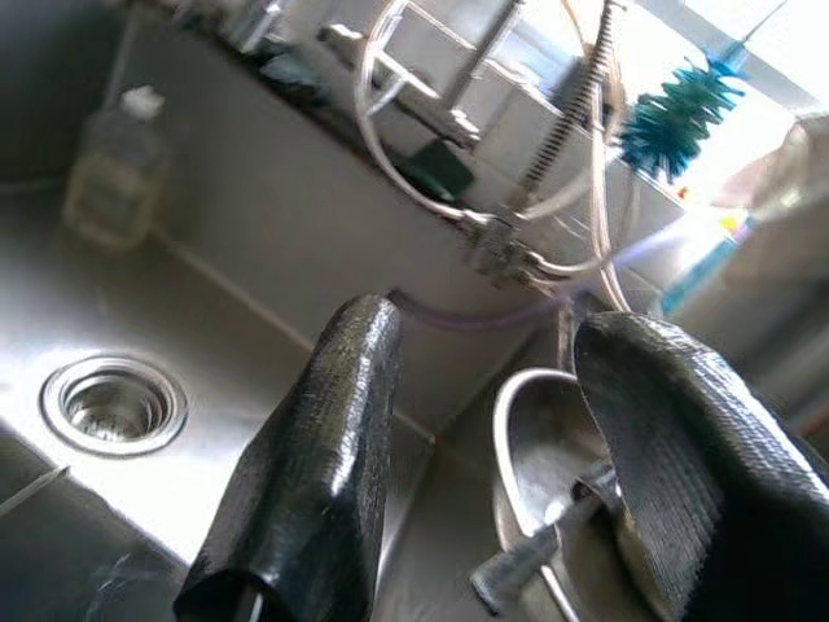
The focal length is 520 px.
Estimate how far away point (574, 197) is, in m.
0.510
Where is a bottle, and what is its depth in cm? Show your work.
Pixel: (119, 169)
Endpoints: (98, 244), (143, 86)
Span in pixels = √((143 - 98)² + (244 - 86)²) = 164 px
True span ≈ 17.3 cm
Depth = focal length × true span / span in pixels = 520 × 17.3 / 164 = 54.9 cm
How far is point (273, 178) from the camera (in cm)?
55.2
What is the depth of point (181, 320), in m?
0.543
